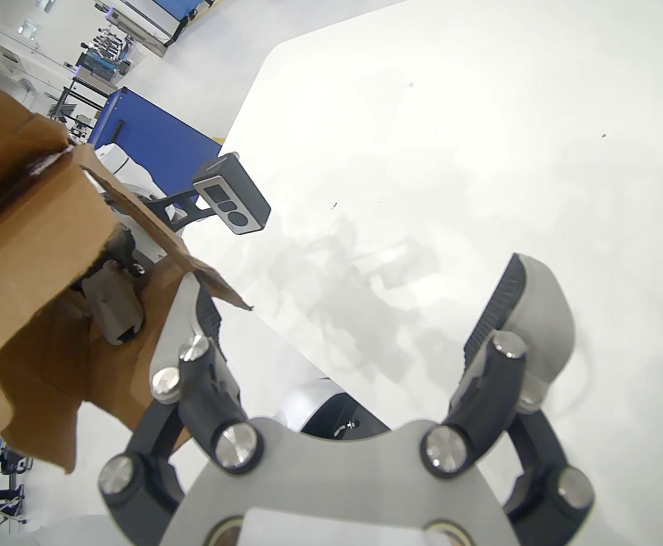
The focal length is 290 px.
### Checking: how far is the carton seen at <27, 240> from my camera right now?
0.093 m

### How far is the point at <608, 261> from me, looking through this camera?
0.219 m

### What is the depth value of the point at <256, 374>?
1.425 m

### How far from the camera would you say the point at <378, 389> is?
0.311 m

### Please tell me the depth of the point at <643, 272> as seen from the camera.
0.203 m

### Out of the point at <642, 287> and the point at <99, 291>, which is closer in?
the point at <99, 291>

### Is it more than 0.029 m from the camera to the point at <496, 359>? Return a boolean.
true

